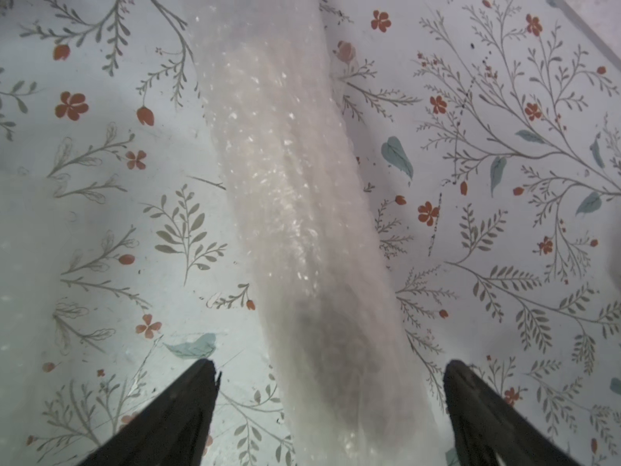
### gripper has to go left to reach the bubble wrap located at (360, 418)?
no

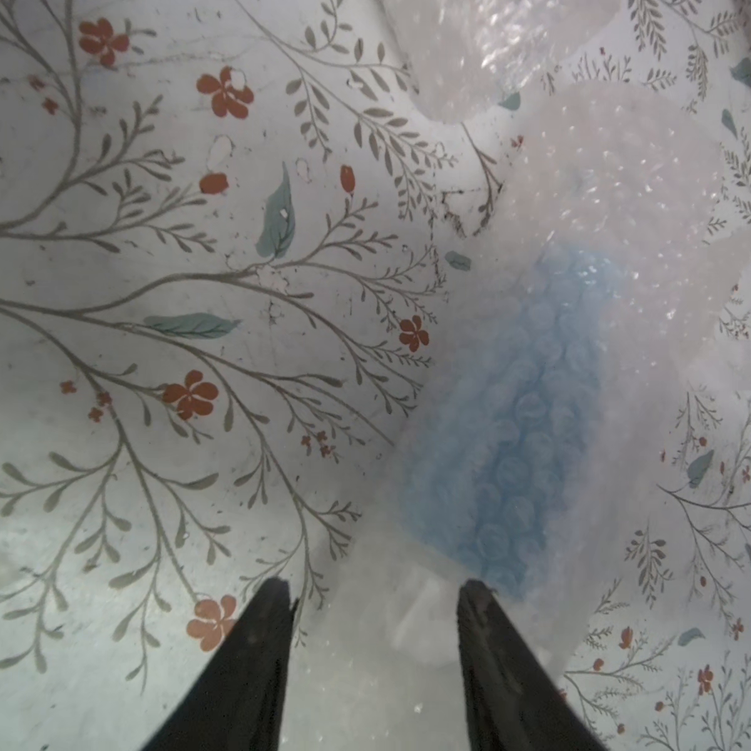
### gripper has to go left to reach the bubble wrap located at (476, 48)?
no

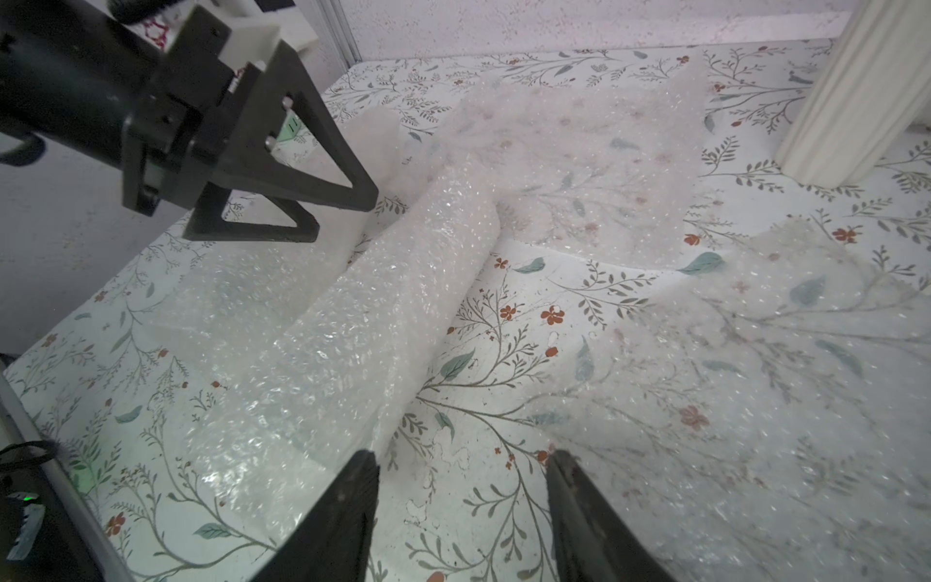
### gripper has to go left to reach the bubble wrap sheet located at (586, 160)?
no

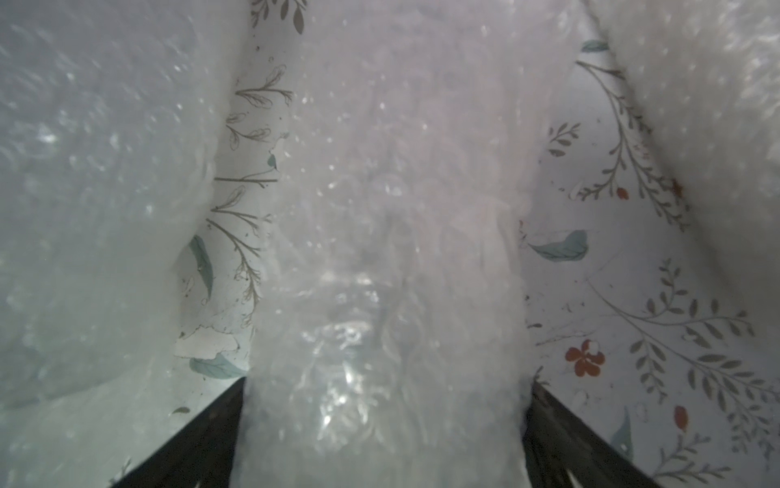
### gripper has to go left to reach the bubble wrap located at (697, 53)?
no

